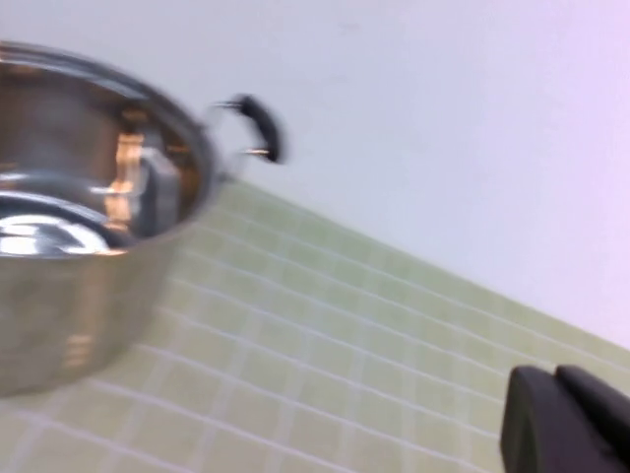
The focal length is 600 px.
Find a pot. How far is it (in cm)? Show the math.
Pixel: (89, 207)
Edges: (114, 70), (114, 356)
Span in the image = 356 - 70 = 286 px
Physical span ~ 21.3 cm
Depth = focal length * physical span / span in the image = 600 * 21.3 / 286 = 44.7 cm
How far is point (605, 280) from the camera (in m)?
0.65
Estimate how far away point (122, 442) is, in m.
0.37
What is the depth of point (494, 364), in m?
0.58
